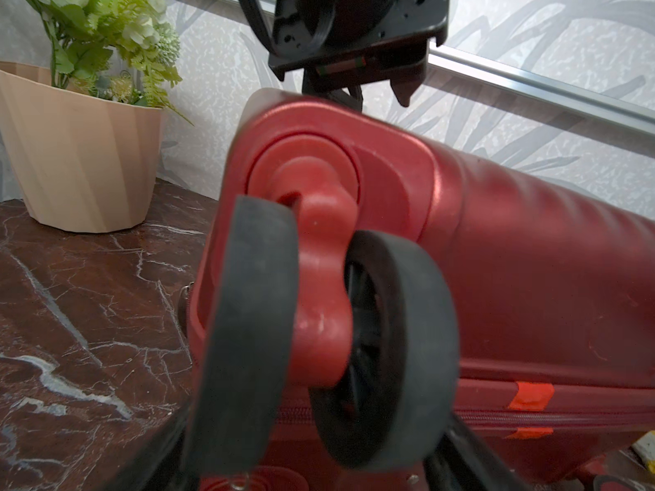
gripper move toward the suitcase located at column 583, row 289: right by 14 centimetres, up by 0 centimetres, forward by 6 centimetres
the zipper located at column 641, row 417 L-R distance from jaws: right by 25 centimetres
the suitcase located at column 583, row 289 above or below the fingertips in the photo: above
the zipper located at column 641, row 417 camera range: 21 centimetres
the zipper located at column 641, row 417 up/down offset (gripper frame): down by 12 centimetres
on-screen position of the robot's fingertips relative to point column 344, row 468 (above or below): above
